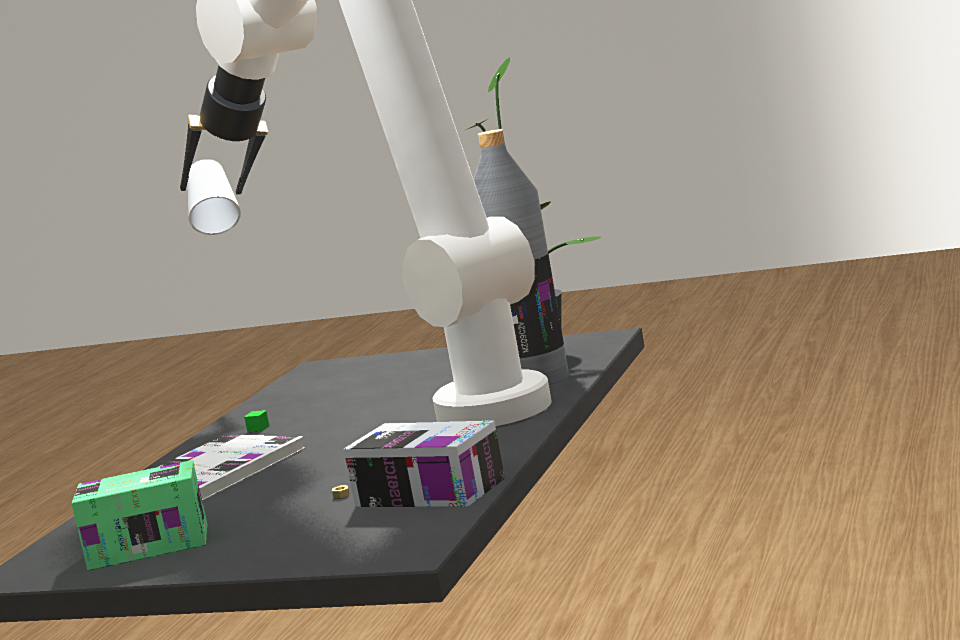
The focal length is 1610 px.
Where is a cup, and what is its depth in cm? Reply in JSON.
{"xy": [211, 199], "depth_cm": 223.8}
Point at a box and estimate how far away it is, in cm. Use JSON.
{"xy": [425, 464], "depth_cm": 156.5}
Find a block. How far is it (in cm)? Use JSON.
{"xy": [256, 421], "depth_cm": 198.7}
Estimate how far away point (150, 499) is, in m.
1.569
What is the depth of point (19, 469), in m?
5.264
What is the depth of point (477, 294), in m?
1.786
